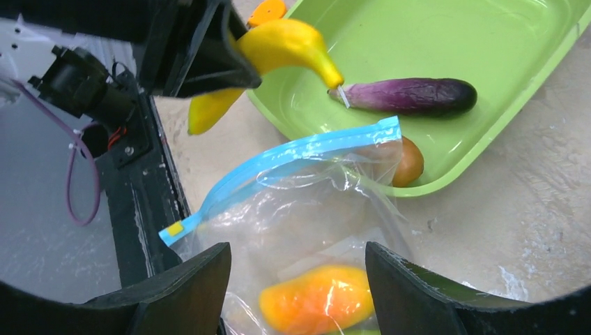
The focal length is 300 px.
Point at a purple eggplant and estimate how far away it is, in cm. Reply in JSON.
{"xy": [410, 95], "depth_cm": 33.2}
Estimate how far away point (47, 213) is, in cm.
50.1
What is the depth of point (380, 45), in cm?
41.3
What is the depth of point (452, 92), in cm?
31.6
